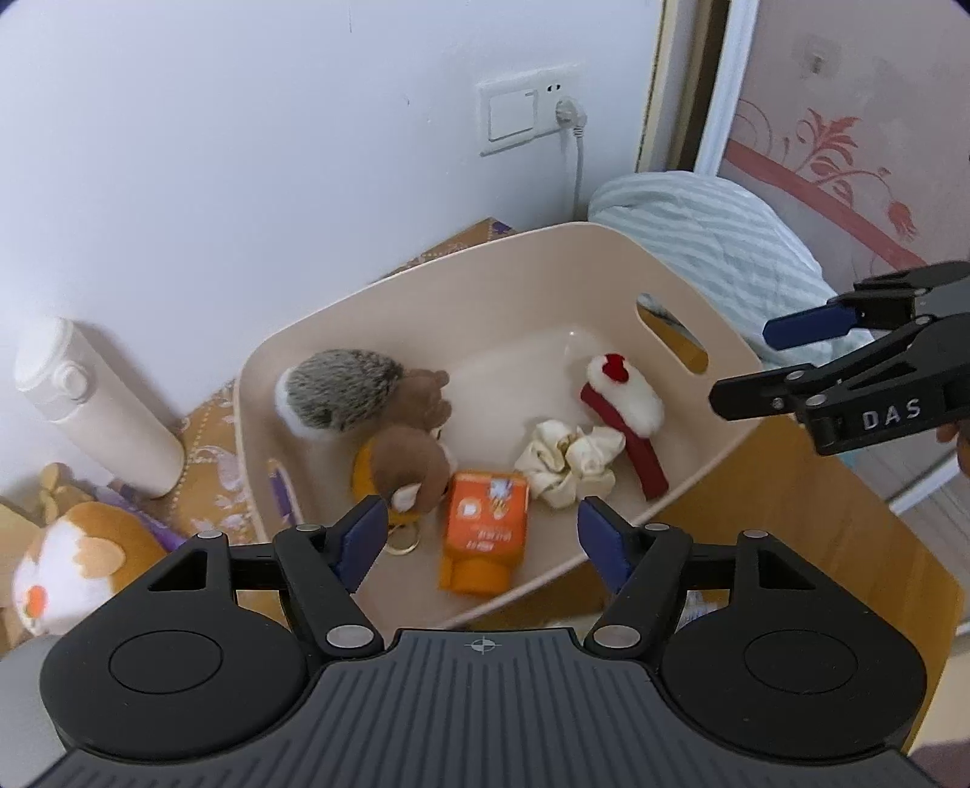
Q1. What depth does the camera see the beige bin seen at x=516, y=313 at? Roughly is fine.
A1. about 36 centimetres

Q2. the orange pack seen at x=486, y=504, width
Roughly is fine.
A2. about 5 centimetres

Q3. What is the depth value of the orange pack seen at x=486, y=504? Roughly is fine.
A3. about 28 centimetres

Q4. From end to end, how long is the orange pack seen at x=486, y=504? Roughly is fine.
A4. about 8 centimetres

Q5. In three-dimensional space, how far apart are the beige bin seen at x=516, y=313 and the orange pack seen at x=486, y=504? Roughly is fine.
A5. about 16 centimetres

